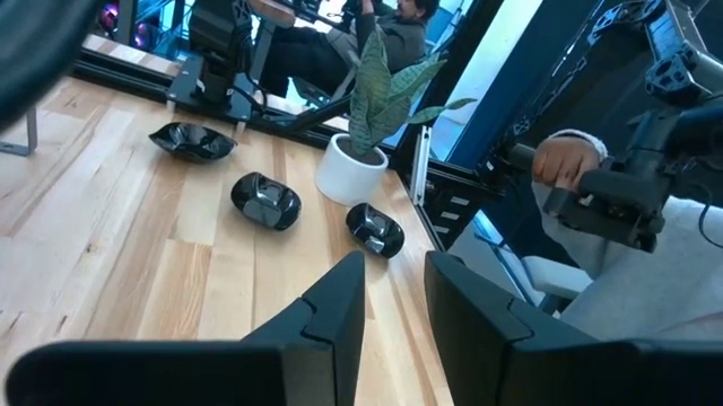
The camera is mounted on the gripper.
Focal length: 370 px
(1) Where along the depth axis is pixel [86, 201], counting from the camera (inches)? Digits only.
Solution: 14.2
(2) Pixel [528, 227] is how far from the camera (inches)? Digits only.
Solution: 92.2
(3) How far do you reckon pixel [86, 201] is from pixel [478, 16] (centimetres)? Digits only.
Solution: 58.0
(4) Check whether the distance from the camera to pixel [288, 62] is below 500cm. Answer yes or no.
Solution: Yes.
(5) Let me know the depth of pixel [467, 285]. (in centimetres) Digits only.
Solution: 8.1
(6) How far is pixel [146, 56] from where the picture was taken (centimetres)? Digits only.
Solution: 65.7
